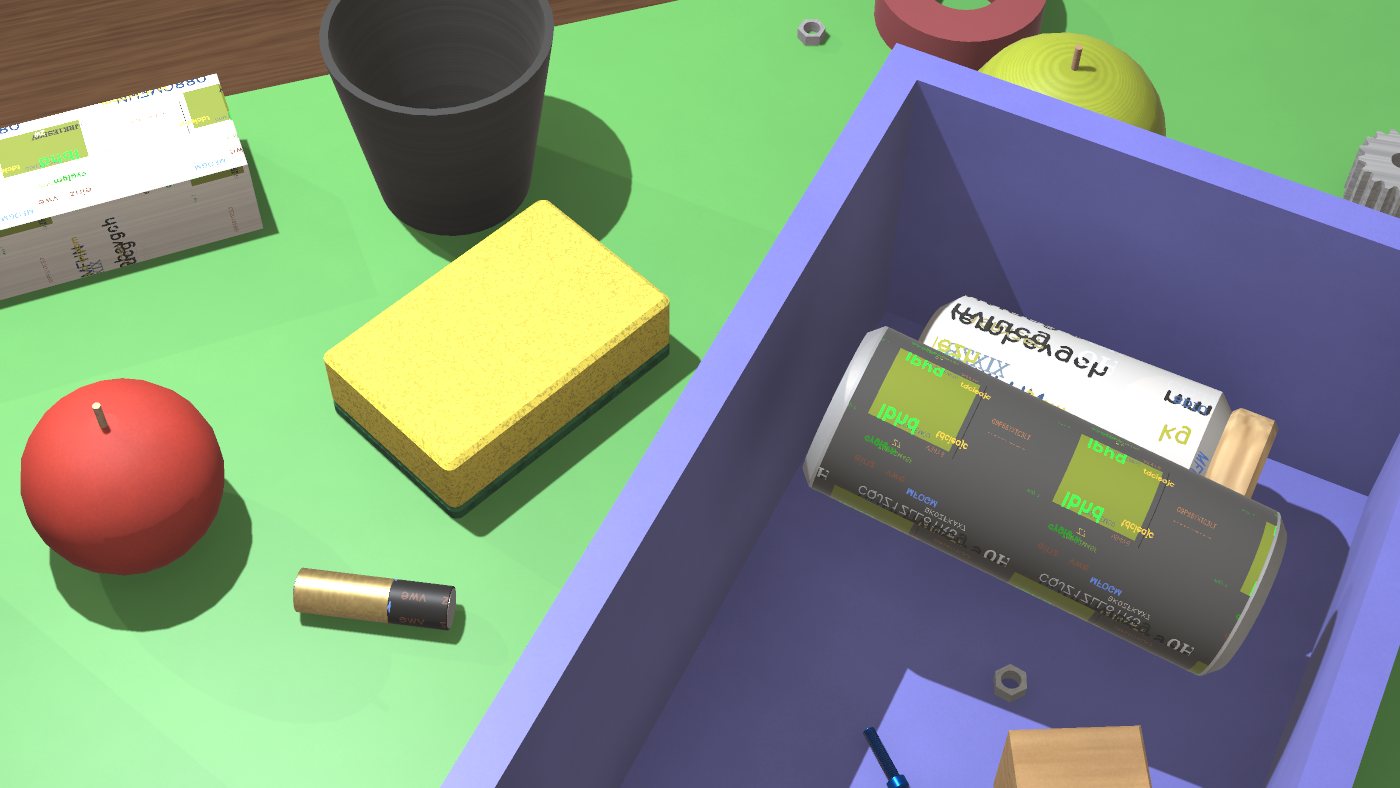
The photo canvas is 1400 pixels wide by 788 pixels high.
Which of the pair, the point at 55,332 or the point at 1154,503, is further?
the point at 55,332

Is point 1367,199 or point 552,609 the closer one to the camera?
point 552,609

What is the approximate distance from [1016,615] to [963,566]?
2.4 centimetres

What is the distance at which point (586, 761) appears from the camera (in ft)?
1.928

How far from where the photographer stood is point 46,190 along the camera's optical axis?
73.2 centimetres

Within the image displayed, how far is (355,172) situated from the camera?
78.7cm

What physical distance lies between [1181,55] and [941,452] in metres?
0.303

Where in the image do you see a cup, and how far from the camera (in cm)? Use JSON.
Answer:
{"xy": [437, 68], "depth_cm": 78.0}

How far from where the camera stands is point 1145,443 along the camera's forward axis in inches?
25.16

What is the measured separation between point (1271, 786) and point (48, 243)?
0.447 metres

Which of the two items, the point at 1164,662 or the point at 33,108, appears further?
the point at 33,108

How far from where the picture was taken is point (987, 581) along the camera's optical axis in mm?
683

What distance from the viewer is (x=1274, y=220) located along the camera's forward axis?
628mm

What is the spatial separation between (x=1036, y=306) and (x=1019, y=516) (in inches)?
5.27

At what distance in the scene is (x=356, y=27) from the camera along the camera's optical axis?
2.444 ft

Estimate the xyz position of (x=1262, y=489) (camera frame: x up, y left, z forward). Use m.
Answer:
(-0.032, -0.189, 0.705)

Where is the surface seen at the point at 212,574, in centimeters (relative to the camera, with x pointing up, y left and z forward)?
(-5.9, 15.9, 68.5)

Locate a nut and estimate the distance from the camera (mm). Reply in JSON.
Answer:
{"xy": [813, 27], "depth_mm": 832}

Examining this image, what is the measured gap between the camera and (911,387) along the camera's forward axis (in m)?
0.599
